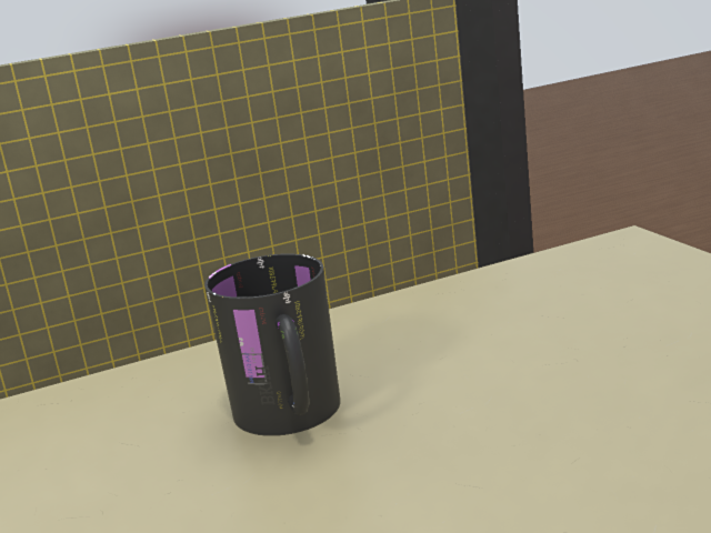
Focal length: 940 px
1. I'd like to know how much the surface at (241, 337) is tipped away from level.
around 89°
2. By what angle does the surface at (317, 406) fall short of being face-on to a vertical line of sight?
around 89°
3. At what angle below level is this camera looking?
around 20°
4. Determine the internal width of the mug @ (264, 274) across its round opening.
around 2.9 inches
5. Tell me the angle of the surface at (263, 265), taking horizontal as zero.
around 89°
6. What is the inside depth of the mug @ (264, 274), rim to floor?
around 3.7 inches
